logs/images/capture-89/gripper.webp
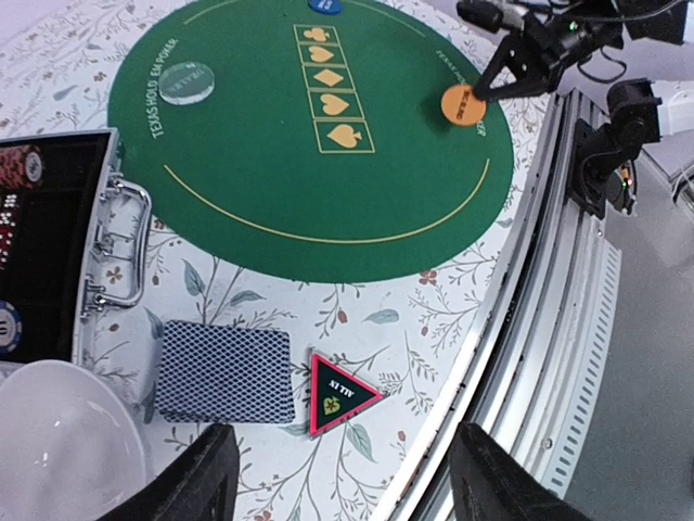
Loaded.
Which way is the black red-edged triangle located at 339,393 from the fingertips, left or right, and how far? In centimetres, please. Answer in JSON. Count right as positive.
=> {"right_cm": -0.4}
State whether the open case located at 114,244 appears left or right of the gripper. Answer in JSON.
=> {"value": "left"}
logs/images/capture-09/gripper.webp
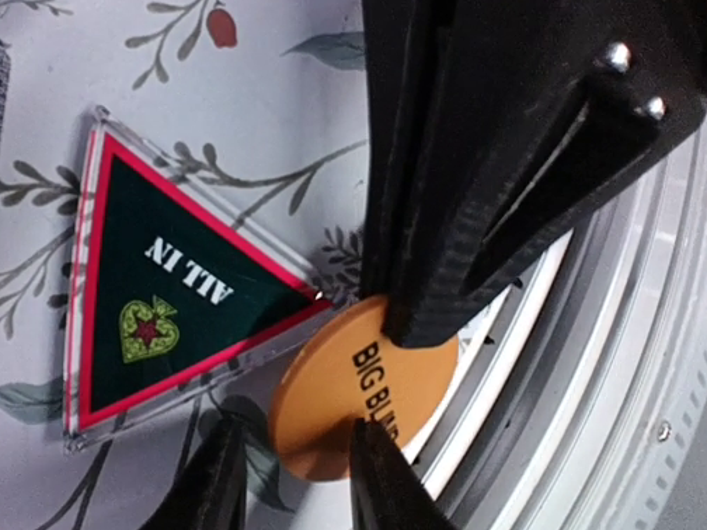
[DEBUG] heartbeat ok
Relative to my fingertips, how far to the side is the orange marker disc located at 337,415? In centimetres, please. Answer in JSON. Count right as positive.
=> {"right_cm": 0.8}
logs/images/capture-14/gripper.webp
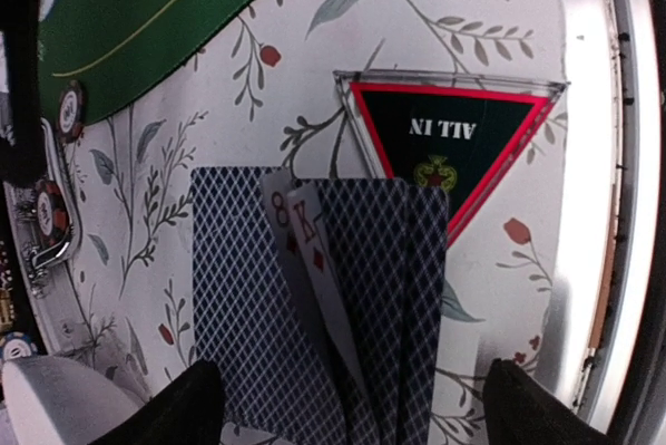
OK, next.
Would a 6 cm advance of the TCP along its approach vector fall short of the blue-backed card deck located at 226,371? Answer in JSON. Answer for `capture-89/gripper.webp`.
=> {"value": true}
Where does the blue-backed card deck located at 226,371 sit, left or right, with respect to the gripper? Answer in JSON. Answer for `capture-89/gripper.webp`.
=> {"value": "left"}
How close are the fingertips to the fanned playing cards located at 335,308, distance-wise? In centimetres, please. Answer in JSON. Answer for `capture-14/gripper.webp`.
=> {"value_cm": 2.8}
